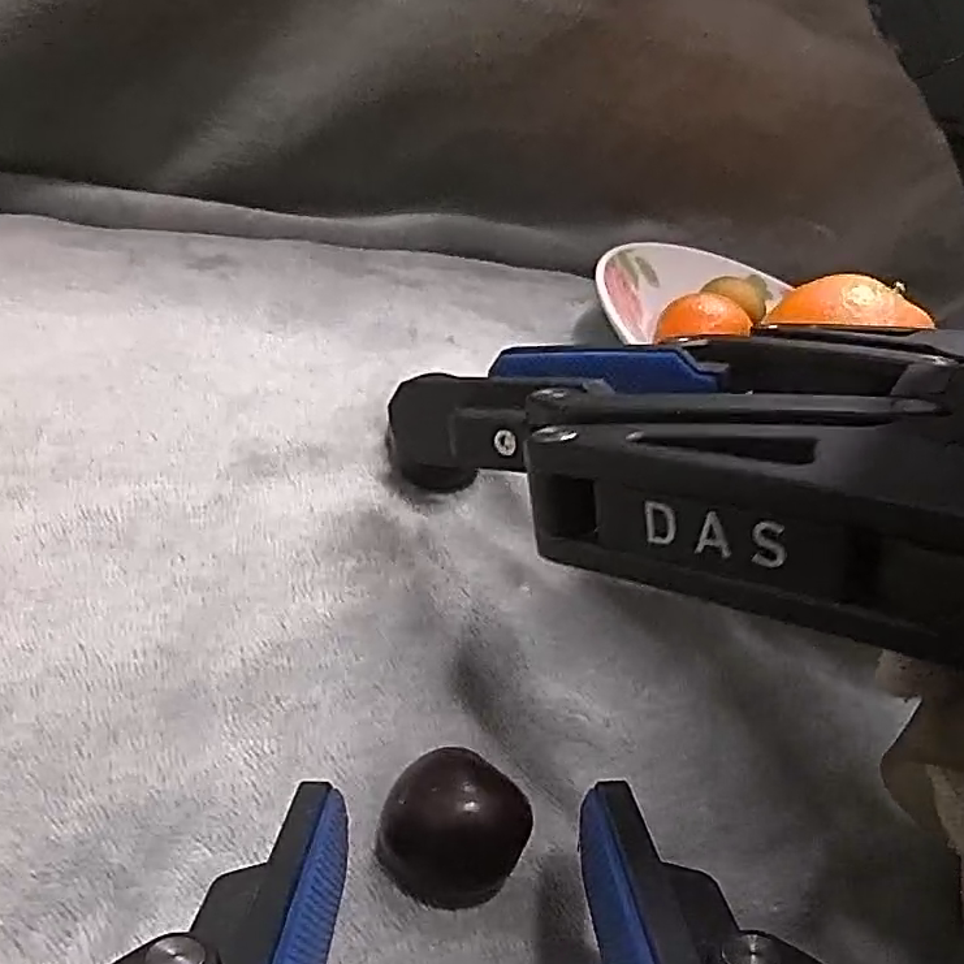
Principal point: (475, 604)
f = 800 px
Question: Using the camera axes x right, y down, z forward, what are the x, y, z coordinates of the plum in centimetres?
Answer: -0.2, 3.5, 11.9

